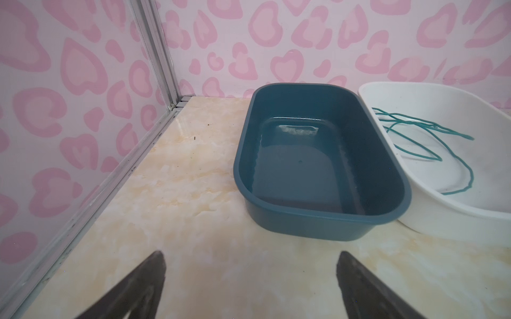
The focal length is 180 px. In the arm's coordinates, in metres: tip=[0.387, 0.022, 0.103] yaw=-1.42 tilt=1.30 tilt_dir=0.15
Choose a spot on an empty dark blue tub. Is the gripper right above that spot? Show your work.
Empty dark blue tub: pixel (304, 225)
Where the gripper would land: (250, 307)
Gap right in the image ≈ 0.051 m
Gap up in the image ≈ 0.047 m
Image right, in the arm's axes = (cos(yaw), sin(yaw)) = (cos(-1.42), sin(-1.42)) = (0.150, -0.989)
Image up, in the arm's axes = (-sin(yaw), cos(yaw)) = (0.989, 0.150)
Move = gap right × image right + gap up × image up = 0.051 × (0.150, -0.989) + 0.047 × (0.989, 0.150) = (0.054, -0.043) m
New position = tip + move = (0.387, 0.022) + (0.054, -0.043) = (0.441, -0.021) m
Distance to move = √(0.054² + (-0.043)²) = 0.069 m
Lined up (within 0.02 m)? 0.069 ≥ 0.02, so no
